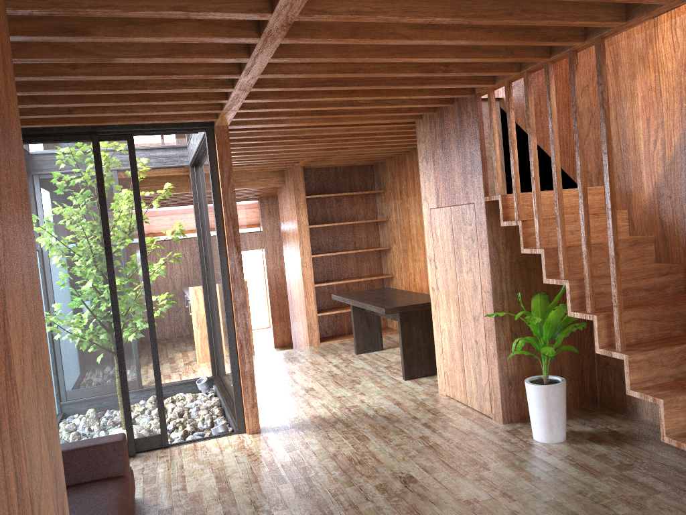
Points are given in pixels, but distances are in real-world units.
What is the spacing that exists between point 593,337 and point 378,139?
276 cm

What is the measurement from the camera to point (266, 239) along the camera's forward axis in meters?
9.91

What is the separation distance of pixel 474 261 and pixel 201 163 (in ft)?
9.55

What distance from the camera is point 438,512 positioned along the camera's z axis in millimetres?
2999

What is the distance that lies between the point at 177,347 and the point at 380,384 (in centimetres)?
403

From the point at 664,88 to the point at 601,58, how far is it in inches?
34.4

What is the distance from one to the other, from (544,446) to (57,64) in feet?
11.3

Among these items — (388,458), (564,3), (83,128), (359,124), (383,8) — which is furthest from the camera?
(359,124)

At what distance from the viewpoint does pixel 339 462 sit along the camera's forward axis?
3.76m

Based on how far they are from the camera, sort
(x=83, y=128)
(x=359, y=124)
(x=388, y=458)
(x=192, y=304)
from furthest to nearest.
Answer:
1. (x=192, y=304)
2. (x=359, y=124)
3. (x=83, y=128)
4. (x=388, y=458)

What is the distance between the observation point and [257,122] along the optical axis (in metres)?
4.42

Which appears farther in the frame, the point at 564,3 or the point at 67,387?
the point at 67,387

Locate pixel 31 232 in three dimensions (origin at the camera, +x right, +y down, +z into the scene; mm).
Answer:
(-567, -50, 1046)

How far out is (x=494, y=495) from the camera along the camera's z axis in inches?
123

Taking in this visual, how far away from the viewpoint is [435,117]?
15.1 ft

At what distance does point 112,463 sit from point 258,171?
502 cm

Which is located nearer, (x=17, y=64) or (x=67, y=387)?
(x=17, y=64)

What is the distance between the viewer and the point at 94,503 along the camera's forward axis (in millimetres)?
2738

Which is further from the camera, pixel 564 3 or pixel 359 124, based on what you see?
pixel 359 124

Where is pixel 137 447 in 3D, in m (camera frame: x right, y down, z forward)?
(-1.55, 1.34, 4.27)

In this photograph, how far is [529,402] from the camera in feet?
12.5

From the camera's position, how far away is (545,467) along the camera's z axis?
3401 millimetres

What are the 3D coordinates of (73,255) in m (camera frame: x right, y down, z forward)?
(-1.92, -0.03, 4.07)
